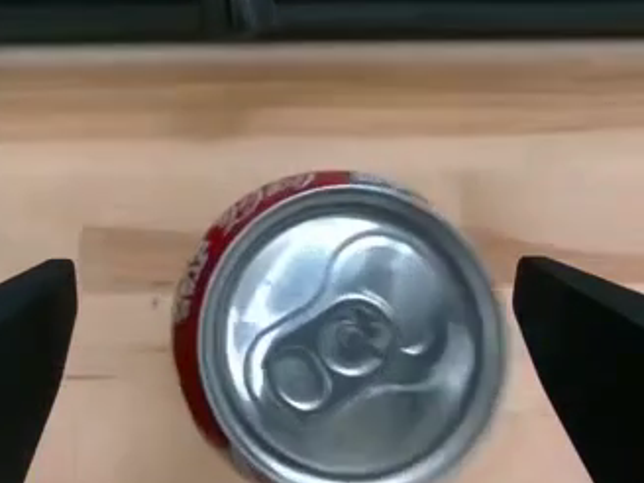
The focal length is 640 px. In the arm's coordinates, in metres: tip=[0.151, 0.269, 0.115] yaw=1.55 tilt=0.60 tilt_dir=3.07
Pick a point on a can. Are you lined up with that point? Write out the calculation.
Can: at (342, 336)
Where the gripper would land if it went straight down: (302, 289)
Offset right in the picture ≈ 0.006 m
Offset up in the picture ≈ -0.008 m
Picture right, in the arm's axes = (cos(yaw), sin(yaw)) = (cos(1.55), sin(1.55)) = (0.021, 1.000)
Picture up, in the arm's axes = (-sin(yaw), cos(yaw)) = (-1.000, 0.021)
Move = offset right × picture right + offset up × picture up = 0.006 × (0.021, 1.000) + (-0.008) × (-1.000, 0.021) = (0.008, 0.006) m
Target = tip + move = (0.151, 0.269) + (0.008, 0.006) = (0.159, 0.275) m
Length of the move = √(0.008² + 0.006²) = 0.010 m
Lined up (within 0.02 m)? 0.010 < 0.02, so yes
